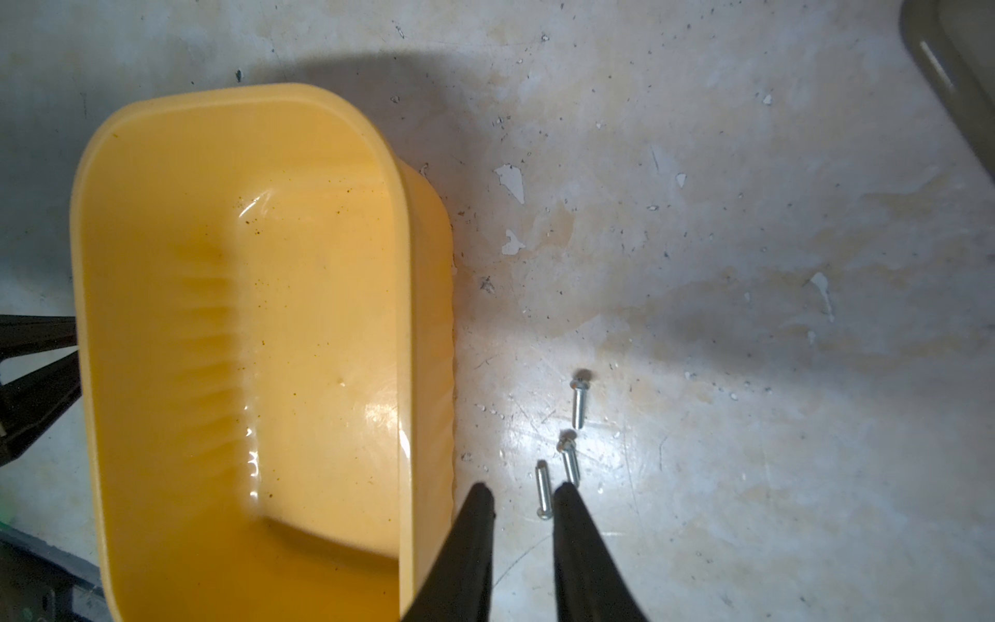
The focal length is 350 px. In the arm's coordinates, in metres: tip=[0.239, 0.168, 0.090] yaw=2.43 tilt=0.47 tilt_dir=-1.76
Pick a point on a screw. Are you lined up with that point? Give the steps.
Screw: at (544, 510)
Spot straight below the gripper: (545, 405)
Gap right in the image ≈ 0.001 m
Gap up in the image ≈ -0.049 m
Image right, in the arm's axes = (cos(yaw), sin(yaw)) = (cos(2.43), sin(2.43)) = (-0.757, 0.653)
Image up, in the arm's axes = (-sin(yaw), cos(yaw)) = (-0.653, -0.757)
Move = gap right × image right + gap up × image up = 0.001 × (-0.757, 0.653) + (-0.049) × (-0.653, -0.757) = (0.031, 0.038) m
New position = tip + move = (0.239, 0.168) + (0.031, 0.038) = (0.270, 0.206) m
Distance to move = √(0.031² + 0.038²) = 0.049 m
Lined up (within 0.02 m)? 0.049 ≥ 0.02, so no
